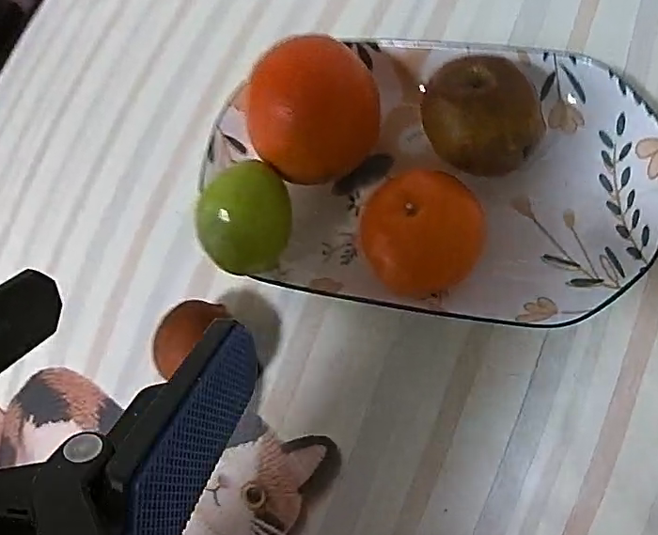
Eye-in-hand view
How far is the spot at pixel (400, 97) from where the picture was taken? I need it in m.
0.351 m.
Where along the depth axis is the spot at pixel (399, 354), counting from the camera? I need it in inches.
12.8 in.
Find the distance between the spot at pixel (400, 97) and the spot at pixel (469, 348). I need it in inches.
6.3 in.
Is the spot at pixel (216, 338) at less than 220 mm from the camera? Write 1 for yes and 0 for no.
1
